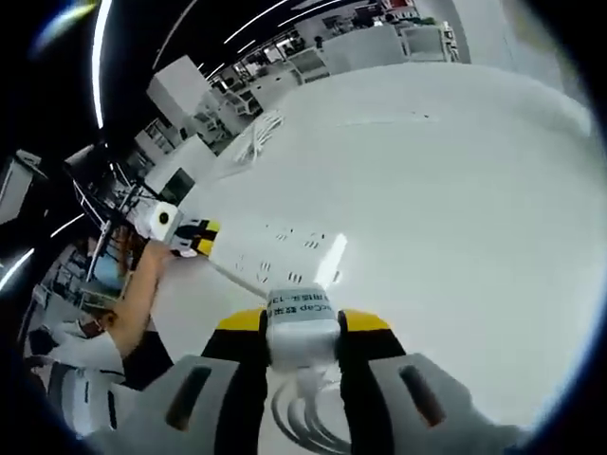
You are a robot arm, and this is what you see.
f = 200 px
(1) Distance of pixel (385, 300) from the lens?
Solution: Approximately 17 cm
(2) How far does pixel (271, 305) lie from the point of view of this shot?
Solution: Approximately 11 cm
(3) How much distance separates the camera from pixel (171, 319)?
Solution: Approximately 30 cm
(4) For pixel (466, 175) and pixel (158, 219), which is farther from the camera?
Solution: Pixel (158, 219)
